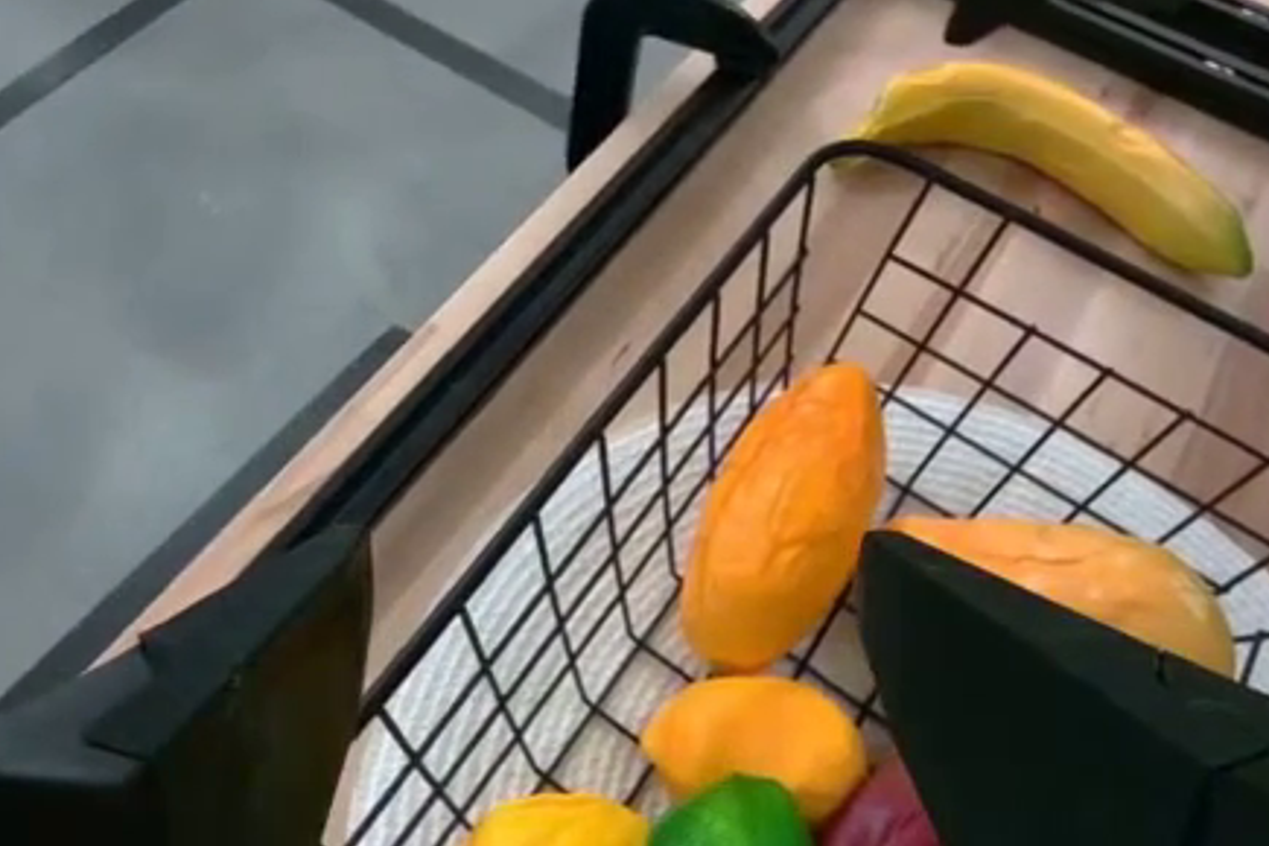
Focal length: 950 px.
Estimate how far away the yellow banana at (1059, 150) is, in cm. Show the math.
Actual size ≈ 16.5 cm
Edges: (892, 84), (1242, 223)
Size in pixels = √((1242 - 892)² + (223 - 84)²) = 377 px
Distance = focal length · actual size / size in pixels = 950 · 16.5 / 377 = 41.6 cm
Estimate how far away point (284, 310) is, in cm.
139.7
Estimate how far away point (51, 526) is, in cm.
122.2
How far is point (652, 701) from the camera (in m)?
0.323
